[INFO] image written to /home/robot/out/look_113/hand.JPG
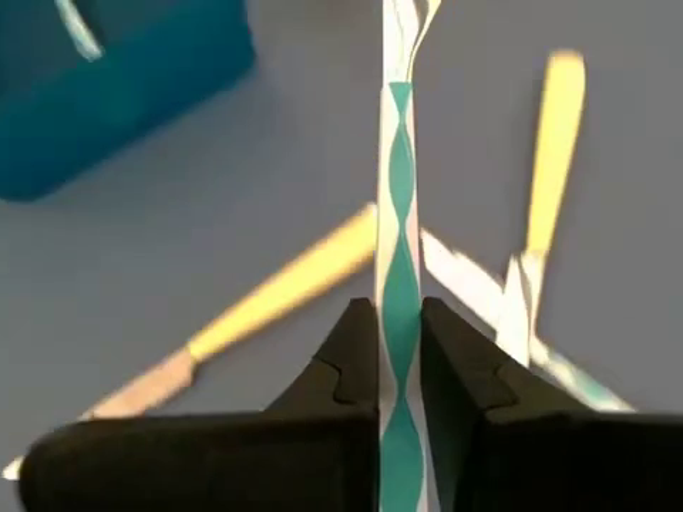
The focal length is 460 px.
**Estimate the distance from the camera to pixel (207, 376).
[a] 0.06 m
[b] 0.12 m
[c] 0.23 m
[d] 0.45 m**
[c]

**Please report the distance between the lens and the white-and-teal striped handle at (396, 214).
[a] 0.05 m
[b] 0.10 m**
[b]

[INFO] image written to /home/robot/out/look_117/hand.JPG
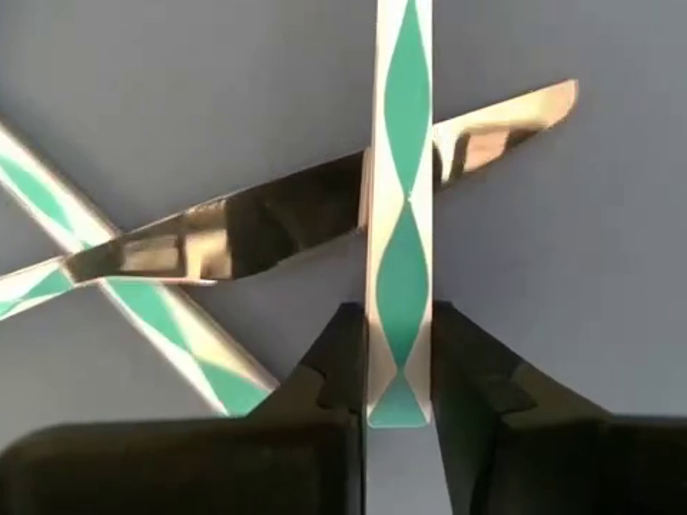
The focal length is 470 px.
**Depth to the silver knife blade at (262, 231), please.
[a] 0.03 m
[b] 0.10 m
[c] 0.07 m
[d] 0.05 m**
[b]

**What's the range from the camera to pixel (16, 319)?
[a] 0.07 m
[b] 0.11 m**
[b]

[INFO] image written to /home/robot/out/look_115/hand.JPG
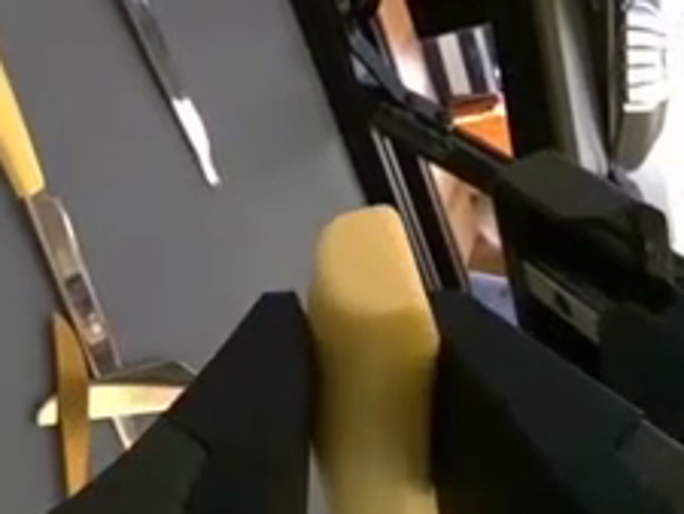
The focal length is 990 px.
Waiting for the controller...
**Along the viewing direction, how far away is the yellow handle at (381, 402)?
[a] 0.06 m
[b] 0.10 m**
[b]

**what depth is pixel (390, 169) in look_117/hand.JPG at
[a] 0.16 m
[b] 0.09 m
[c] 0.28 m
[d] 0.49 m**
[b]

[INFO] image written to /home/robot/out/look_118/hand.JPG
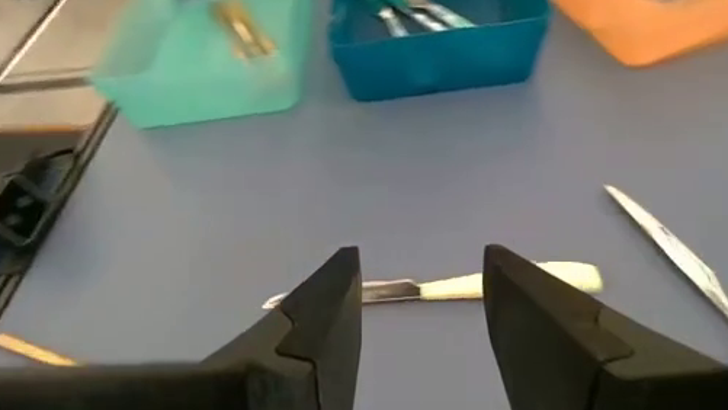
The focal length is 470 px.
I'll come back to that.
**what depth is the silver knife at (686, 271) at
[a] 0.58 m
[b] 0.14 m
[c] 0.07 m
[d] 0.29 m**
[d]

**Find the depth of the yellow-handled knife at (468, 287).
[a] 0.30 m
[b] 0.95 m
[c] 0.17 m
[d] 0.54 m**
[a]

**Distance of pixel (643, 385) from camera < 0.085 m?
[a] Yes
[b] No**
[a]

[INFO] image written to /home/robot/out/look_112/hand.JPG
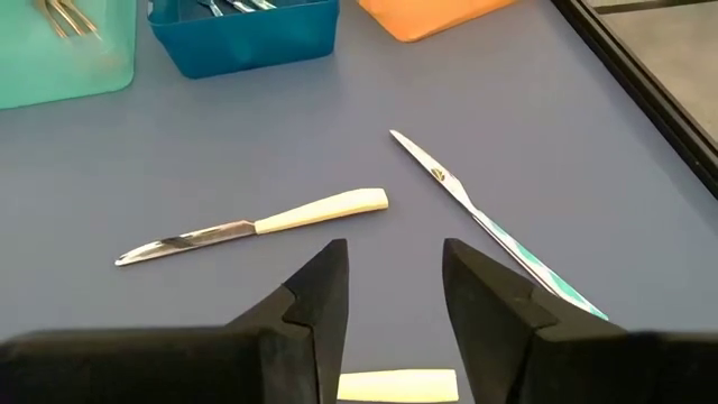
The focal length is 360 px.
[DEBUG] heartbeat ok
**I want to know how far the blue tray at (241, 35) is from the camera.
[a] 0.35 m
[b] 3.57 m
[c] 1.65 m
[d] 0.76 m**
[a]

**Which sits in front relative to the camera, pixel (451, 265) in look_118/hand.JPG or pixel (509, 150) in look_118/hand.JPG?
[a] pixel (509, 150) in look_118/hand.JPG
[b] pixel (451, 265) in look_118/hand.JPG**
[b]

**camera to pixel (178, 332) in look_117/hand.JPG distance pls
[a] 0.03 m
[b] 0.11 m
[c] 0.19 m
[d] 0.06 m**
[b]

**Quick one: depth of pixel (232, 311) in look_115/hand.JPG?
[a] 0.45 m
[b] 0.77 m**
[a]

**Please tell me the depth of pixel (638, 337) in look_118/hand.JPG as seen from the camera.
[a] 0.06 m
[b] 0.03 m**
[a]

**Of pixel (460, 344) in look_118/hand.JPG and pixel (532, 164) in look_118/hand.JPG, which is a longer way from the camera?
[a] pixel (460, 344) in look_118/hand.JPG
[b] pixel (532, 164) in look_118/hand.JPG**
[b]

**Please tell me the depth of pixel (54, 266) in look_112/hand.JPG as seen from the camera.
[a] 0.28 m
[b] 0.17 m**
[a]

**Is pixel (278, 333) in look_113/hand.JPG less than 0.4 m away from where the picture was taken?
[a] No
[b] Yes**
[b]

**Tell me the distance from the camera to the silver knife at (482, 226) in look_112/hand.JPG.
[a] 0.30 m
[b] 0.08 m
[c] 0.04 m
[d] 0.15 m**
[a]

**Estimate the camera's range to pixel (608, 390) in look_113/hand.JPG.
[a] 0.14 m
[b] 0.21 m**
[b]

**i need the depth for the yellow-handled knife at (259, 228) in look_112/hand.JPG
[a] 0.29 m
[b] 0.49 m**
[a]

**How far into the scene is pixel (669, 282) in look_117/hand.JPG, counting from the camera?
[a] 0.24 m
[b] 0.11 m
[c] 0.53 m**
[b]

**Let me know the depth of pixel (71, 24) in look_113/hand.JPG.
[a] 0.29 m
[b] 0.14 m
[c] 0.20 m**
[a]

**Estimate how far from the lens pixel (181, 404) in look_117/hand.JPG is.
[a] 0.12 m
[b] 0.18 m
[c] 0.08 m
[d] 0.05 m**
[a]

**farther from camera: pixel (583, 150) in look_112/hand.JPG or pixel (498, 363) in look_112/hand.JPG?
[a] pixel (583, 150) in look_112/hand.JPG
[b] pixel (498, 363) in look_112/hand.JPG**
[a]

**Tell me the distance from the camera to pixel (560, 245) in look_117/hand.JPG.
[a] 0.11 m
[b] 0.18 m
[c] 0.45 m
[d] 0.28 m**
[a]

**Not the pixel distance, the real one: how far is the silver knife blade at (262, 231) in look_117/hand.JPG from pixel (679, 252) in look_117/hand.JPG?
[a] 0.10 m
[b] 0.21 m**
[a]

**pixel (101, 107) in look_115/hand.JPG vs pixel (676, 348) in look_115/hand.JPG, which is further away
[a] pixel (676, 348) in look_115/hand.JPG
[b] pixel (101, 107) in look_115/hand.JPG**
[b]

